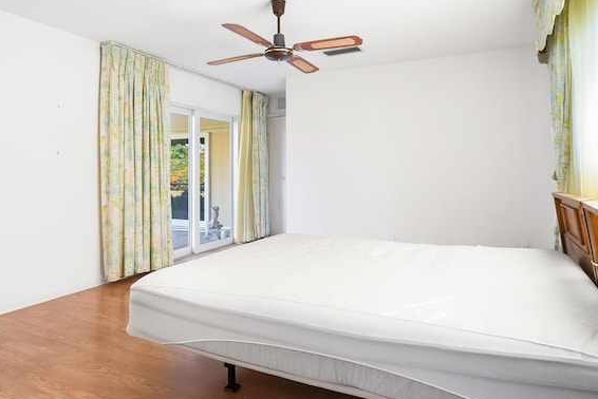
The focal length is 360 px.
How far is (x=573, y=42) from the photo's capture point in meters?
2.36

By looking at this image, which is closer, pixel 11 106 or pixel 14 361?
pixel 14 361

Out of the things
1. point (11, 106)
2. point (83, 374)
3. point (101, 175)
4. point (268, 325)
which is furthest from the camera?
point (101, 175)

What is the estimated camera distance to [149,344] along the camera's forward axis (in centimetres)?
242

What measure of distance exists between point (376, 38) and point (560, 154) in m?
2.01

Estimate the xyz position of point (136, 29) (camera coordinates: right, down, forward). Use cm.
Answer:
(-154, -163, 338)

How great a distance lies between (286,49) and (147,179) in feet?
7.42

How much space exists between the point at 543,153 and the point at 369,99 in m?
2.07

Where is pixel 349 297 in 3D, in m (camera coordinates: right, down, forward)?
(0.21, 0.40, 1.52)

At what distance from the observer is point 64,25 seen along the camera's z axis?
3278mm

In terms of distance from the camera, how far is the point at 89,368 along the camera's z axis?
2126 mm

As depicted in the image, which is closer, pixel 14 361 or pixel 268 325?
pixel 268 325

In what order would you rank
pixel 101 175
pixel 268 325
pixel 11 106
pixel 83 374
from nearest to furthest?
pixel 268 325 → pixel 83 374 → pixel 11 106 → pixel 101 175

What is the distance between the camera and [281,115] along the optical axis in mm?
6223

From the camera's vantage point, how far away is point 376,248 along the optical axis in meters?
2.50

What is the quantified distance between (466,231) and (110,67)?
171 inches

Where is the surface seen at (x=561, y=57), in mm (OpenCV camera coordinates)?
(1931, -1047, 2666)

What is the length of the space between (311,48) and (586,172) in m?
2.02

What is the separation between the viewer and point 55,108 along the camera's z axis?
3.34 metres

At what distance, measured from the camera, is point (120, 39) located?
11.9ft

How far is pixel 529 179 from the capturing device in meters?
4.08

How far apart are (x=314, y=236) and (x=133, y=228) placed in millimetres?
2109

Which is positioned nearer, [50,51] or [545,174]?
[50,51]
